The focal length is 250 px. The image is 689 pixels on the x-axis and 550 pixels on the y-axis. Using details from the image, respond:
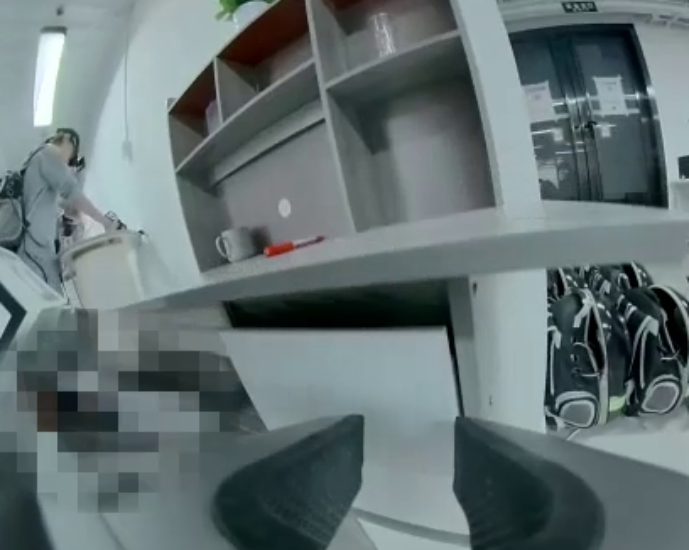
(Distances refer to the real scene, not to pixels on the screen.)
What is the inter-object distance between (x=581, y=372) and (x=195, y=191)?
127.3 centimetres

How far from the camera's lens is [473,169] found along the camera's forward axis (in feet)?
1.372

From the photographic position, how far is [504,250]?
2.35 inches

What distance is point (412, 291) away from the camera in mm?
138

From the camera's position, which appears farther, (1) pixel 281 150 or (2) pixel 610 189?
(2) pixel 610 189

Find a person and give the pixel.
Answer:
(46, 198)

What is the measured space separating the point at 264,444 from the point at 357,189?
0.456 metres

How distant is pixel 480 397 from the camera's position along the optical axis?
123mm

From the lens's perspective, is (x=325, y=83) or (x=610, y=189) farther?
(x=610, y=189)

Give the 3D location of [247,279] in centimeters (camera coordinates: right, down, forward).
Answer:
(-4.8, 0.2, 12.7)

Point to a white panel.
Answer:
(341, 373)

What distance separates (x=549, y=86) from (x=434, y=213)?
3061mm

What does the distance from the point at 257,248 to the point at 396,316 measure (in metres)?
0.747

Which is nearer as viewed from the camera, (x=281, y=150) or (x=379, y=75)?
(x=379, y=75)

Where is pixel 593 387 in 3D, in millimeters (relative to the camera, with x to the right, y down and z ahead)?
(636, 297, 420)

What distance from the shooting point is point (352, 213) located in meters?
0.453

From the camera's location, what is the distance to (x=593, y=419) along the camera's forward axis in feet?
1.385

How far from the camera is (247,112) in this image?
0.540m

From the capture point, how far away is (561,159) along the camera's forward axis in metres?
1.992
